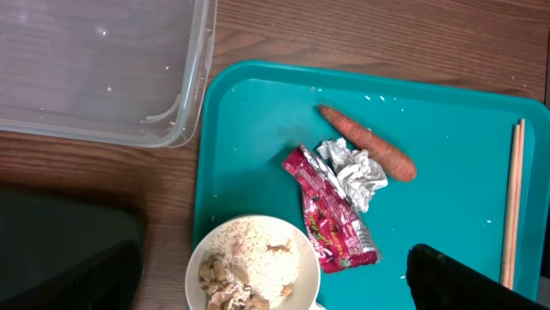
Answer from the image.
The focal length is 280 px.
Looking at this photo's reflection in a mirror, which side of the picture is the teal tray near (448, 124) on, left or right?
A) left B) right

A)

If a marble started at the teal tray near (448, 124) and rolled straight toward the right edge of the photo, would it cross the photo's centre line?
A) no B) yes

A)

